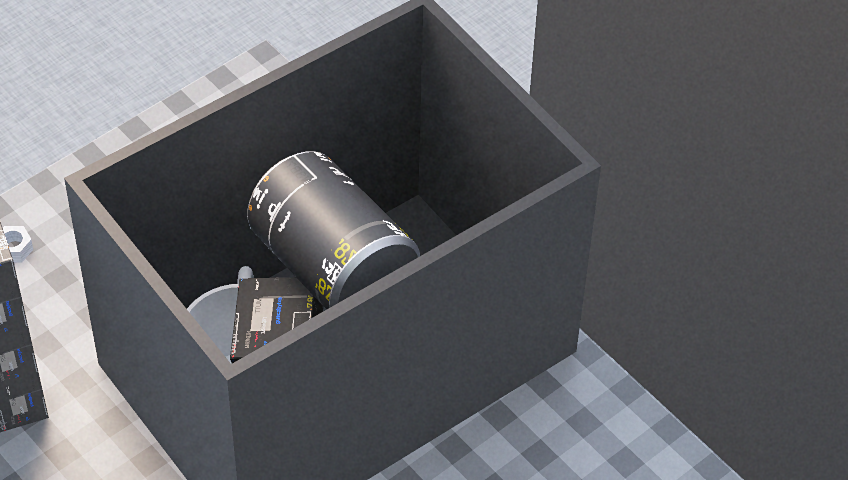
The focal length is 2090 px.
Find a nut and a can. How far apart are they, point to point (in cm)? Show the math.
Nut: pixel (20, 237), depth ≈ 163.6 cm
Can: pixel (326, 228), depth ≈ 139.4 cm
Offset in the image plane ≈ 25.0 cm
Depth offset = 163.6 − 139.4 = 24.2 cm
Straight-line distance = √(offset in the image plane² + depth offset²) = √(25.0² + 24.2²) = 34.8 cm
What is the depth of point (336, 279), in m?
1.38
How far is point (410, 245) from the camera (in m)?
1.40
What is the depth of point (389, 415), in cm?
146.8
